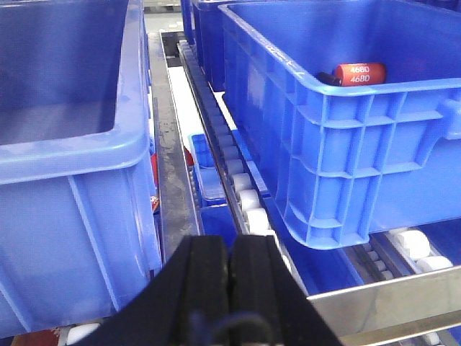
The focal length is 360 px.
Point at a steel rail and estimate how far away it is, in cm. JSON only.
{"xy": [382, 303], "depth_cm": 29.9}
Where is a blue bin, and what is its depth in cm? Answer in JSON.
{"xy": [338, 122], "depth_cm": 26.9}
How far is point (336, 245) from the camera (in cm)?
33.1
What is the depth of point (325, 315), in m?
0.291
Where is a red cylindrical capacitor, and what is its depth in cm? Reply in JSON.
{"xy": [354, 74], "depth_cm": 66.4}
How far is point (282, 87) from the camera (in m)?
0.336
